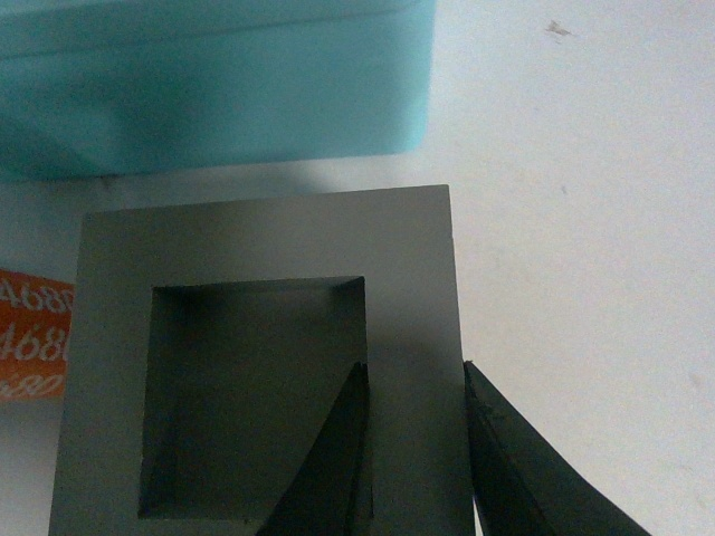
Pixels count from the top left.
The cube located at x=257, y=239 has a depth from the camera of 10.2 cm.
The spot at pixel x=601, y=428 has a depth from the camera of 16.1 cm.
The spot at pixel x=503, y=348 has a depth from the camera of 17.3 cm.
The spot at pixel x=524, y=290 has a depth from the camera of 17.5 cm.
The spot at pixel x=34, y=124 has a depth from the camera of 16.5 cm.
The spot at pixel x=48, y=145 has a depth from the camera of 18.2 cm.
